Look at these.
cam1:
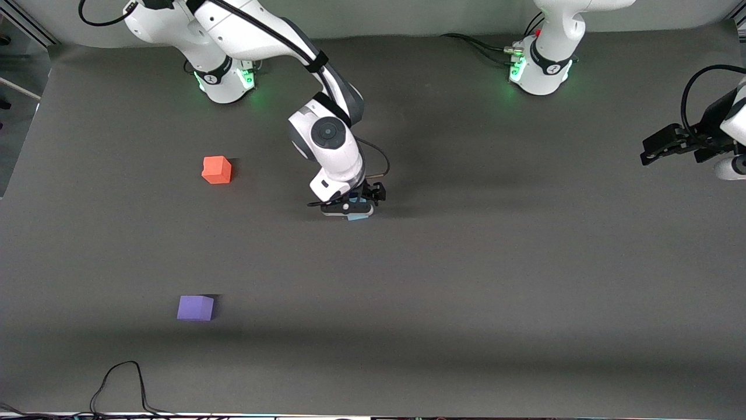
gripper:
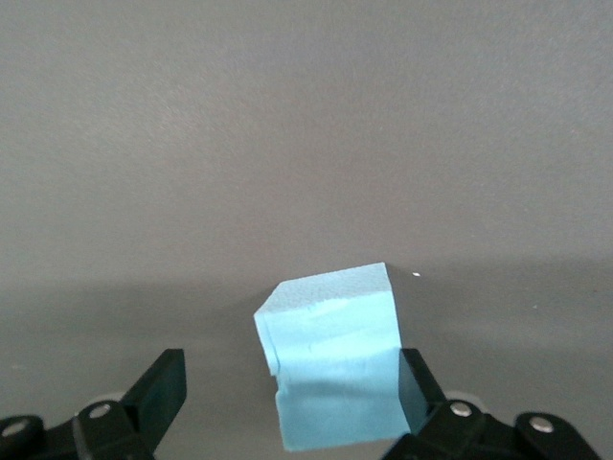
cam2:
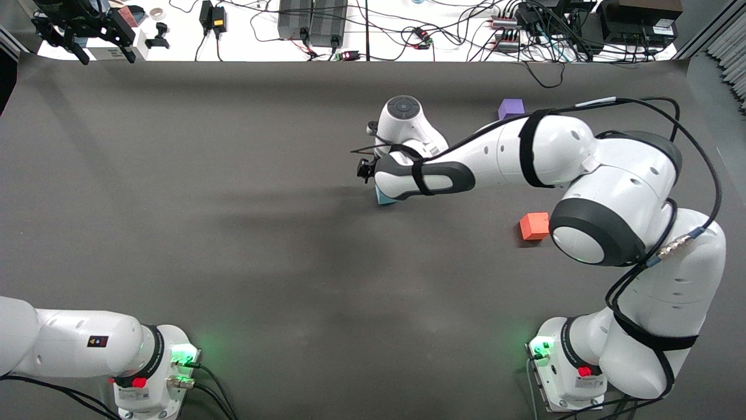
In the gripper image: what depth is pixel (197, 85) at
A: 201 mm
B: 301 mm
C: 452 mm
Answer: A
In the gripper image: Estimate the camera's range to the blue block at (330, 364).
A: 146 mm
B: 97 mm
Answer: A
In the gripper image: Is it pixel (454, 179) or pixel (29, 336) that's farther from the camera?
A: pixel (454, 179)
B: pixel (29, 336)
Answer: B
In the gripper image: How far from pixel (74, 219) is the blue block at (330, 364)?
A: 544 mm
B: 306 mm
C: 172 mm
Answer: C
